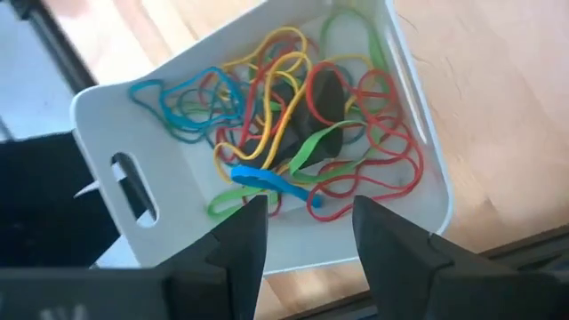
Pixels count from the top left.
Prompt: Checking: how far is the bin @ (106, 116) from my camera right now (centimeters)?
Response: Measured from the camera, the bin @ (106, 116) is 19.7 centimetres away.

Prompt: Judge whether the surface at (144, 209) lies more than 40 centimetres away from the camera. (Y/N)
Response: N

Prompt: How much is the distance from the surface at (202, 87) to the bin @ (106, 116) (centimeters)?
Response: Straight-line distance, the surface at (202, 87) to the bin @ (106, 116): 7.0 centimetres.

Prompt: dist the surface at (245, 22) to the surface at (358, 61) (centimeters)?
Response: The straight-line distance between the surface at (245, 22) and the surface at (358, 61) is 7.7 centimetres.

Prompt: Estimate the distance between the camera and the surface at (279, 243). Report lengths in centimeters.
Response: From where the picture was taken, the surface at (279, 243) is about 18.5 centimetres away.

